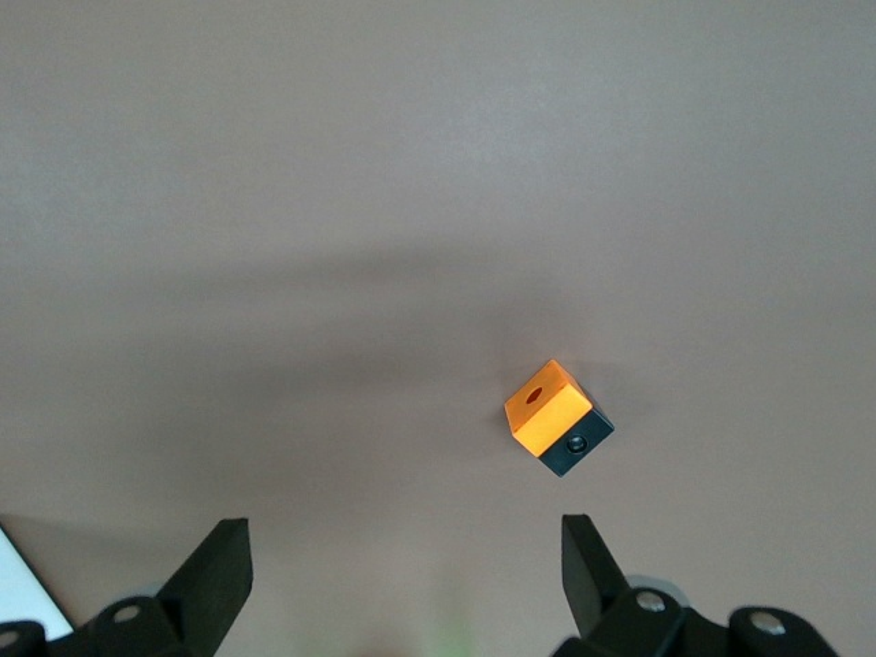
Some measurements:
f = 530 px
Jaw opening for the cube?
Around 0.092 m.
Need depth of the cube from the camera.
Around 0.483 m.
